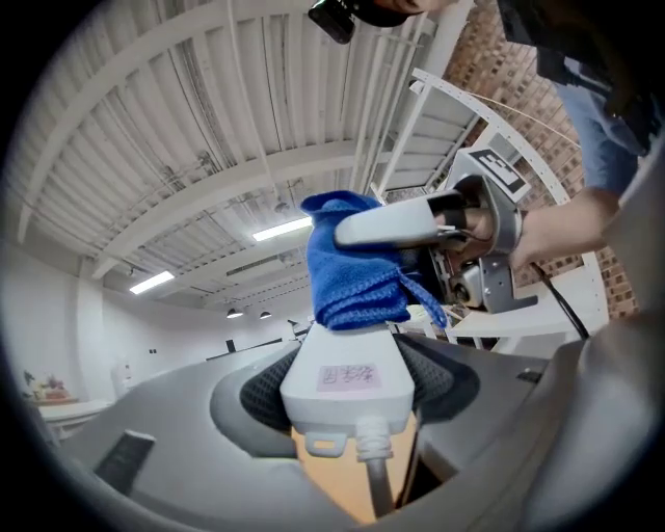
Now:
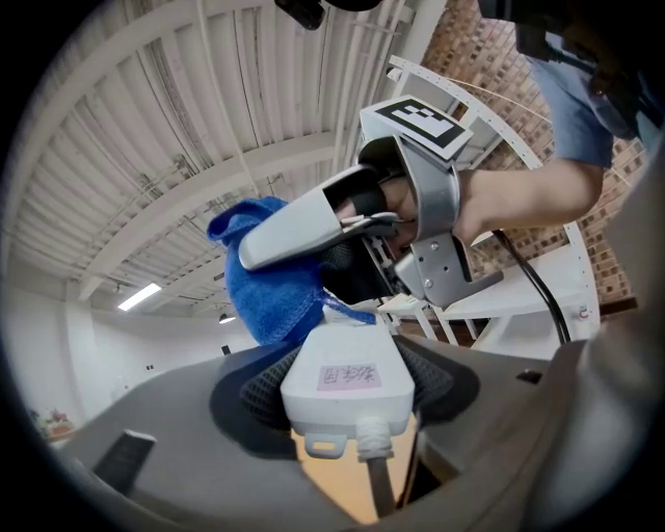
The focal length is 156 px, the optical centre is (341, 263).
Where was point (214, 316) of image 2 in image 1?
[223, 310]
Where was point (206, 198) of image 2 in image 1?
[227, 196]
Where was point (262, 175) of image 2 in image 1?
[283, 178]
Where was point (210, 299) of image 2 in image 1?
[221, 293]
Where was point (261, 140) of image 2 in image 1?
[284, 144]
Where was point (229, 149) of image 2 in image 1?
[252, 150]
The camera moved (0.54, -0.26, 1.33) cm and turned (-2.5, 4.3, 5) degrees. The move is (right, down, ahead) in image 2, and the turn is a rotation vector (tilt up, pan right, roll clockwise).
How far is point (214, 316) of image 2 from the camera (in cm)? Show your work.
Same point in image 1: (223, 310)
Lens distortion: too large to triangulate
Estimated depth: about 373.9 cm
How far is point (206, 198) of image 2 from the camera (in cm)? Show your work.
Same point in image 1: (227, 196)
Lens distortion: too large to triangulate
Estimated depth: about 119.5 cm
